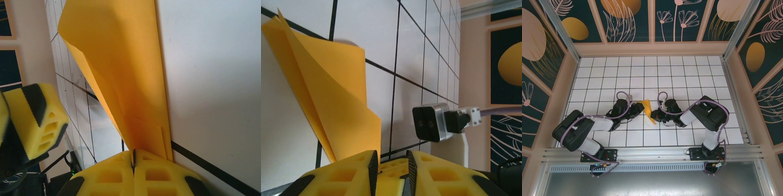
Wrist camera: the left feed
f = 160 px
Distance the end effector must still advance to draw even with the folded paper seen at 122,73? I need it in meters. 0.017 m.
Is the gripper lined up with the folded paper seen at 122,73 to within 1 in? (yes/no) No.
